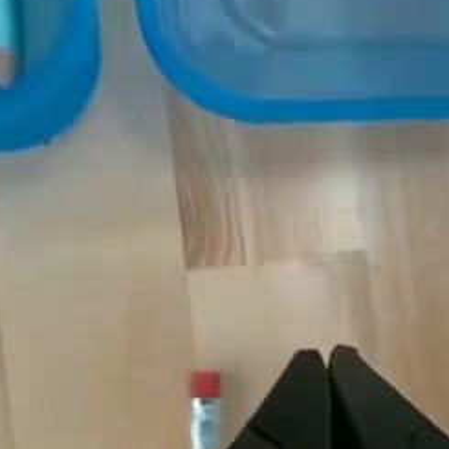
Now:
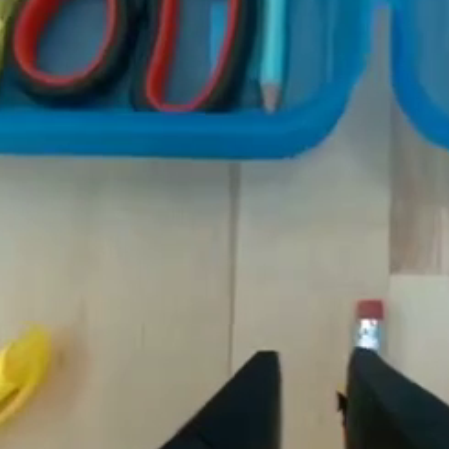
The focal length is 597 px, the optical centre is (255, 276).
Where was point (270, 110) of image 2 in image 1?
[4, 86]
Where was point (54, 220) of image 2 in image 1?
out of view
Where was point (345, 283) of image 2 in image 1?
[135, 288]
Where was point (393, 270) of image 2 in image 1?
[190, 265]
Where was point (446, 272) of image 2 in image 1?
[251, 259]
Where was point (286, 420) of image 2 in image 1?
out of view
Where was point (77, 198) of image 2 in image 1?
out of view
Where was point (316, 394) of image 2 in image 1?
[119, 428]
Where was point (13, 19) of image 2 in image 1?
out of view
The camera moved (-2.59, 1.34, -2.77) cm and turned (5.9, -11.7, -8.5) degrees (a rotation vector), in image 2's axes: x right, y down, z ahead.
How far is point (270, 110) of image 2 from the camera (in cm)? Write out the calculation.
Match in image 1: (4, 86)
Lens distortion: small
Corrected for the turn = (4, 86) rotated by (-5.9, 11.7, 8.5) degrees = (166, 137)
Shift in x = 166 − 270 = -104 px
Pixels from centre = 166 − 255 = -89 px
Depth = (focal length × move right − pixels from centre × move ahead) / shift = (597 × (-2.59) − (-89) × (-2.77)) / (-104) = (-1546.23 − 246.53) / (-104) = -1792.76 / (-104) = 17.2 cm
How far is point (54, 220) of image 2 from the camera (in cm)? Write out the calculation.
Match in image 1: out of view, so can't triangulate
Depth ≈ 17.8 cm
